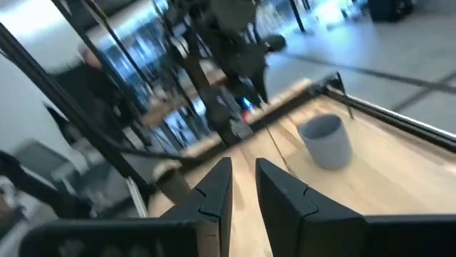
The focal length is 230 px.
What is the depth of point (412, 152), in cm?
42.5
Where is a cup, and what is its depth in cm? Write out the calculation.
Pixel: (322, 131)
Endpoints: (315, 117), (341, 168)
Size in the image = √((341 - 315)² + (168 - 117)²) = 57 px
Real size ≈ 11.6 cm
Depth = focal length × real size / size in the image = 230 × 11.6 / 57 = 46.8 cm
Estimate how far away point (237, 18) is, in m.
0.325
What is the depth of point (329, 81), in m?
0.811
